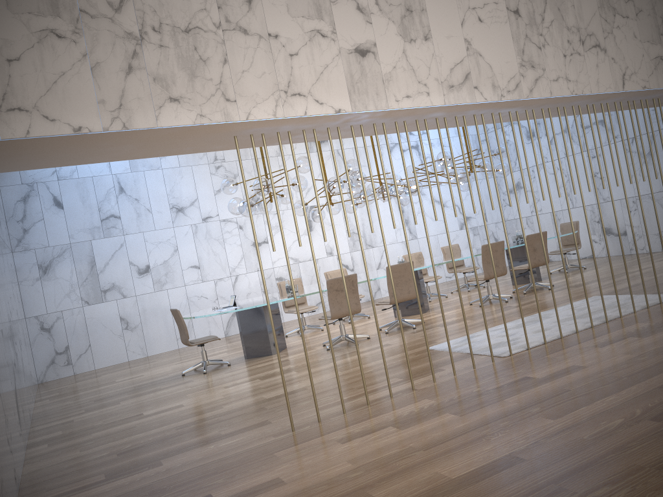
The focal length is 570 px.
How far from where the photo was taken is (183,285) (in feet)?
39.4

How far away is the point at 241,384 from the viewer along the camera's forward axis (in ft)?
22.9

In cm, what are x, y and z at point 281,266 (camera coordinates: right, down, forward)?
(-114, 40, 1300)

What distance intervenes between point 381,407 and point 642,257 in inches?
366

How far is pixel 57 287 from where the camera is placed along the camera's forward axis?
10976 mm

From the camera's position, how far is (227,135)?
4.82 metres

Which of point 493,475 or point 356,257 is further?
point 356,257

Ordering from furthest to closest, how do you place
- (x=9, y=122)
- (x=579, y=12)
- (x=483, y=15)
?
(x=579, y=12)
(x=483, y=15)
(x=9, y=122)

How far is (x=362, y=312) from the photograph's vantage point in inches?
469

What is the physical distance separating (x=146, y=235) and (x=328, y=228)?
13.6 feet

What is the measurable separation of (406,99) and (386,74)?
28 centimetres

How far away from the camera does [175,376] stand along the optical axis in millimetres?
8527

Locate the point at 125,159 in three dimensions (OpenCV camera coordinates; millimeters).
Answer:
(-1776, -769, 4960)

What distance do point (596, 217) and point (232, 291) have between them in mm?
8555

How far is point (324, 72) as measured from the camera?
15.7 ft

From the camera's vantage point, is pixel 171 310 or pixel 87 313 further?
pixel 87 313

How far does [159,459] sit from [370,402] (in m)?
1.81

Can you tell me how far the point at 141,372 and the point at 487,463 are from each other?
7.53m

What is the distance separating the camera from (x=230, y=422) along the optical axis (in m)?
5.31

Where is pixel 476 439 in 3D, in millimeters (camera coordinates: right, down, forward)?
(936, 1237, 3712)

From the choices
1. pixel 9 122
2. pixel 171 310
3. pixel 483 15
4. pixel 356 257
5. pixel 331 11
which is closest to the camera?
pixel 9 122

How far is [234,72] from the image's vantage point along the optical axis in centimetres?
444

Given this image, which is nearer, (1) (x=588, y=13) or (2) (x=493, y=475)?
(2) (x=493, y=475)
